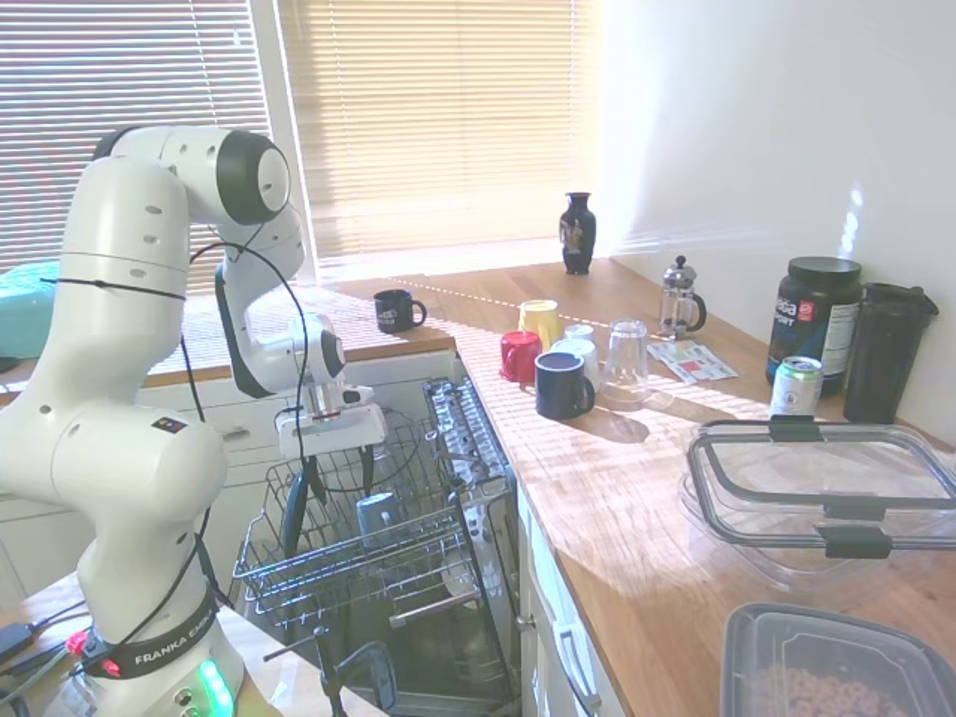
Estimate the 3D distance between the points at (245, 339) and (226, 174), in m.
0.357
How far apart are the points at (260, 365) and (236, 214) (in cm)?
36.0
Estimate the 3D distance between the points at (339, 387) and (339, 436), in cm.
9.2
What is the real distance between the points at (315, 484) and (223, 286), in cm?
42.6
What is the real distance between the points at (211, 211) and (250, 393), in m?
0.397
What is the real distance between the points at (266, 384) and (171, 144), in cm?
43.3
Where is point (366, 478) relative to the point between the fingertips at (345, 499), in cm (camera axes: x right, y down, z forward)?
4.2, -4.2, -1.4
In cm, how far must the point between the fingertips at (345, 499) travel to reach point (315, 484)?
6.2
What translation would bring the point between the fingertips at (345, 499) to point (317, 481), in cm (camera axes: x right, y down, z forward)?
-5.1, -3.6, -0.9
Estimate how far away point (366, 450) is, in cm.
108.9
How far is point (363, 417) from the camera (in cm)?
108.3
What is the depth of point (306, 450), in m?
1.087
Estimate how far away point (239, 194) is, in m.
0.632
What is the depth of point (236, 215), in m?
0.653
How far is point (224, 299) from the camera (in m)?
0.861
